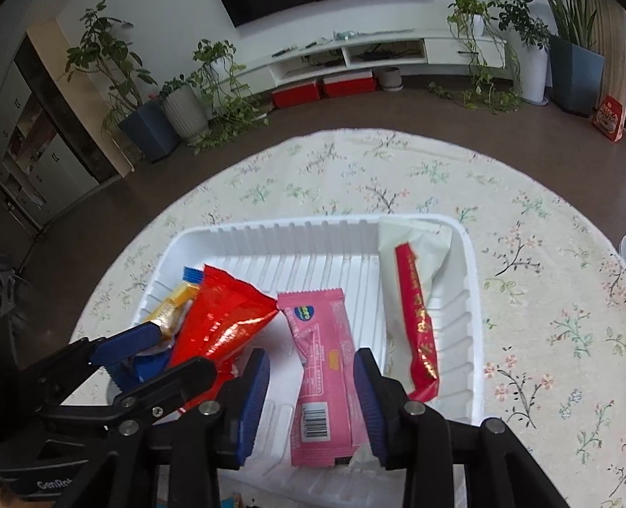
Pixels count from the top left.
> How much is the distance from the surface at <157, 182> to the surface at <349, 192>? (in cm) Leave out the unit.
202.1
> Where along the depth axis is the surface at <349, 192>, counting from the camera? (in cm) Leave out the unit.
28.1
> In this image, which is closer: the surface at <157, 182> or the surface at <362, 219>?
surface at <362, 219>
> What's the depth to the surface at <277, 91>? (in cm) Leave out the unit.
172.3
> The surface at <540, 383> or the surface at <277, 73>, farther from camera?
surface at <277, 73>
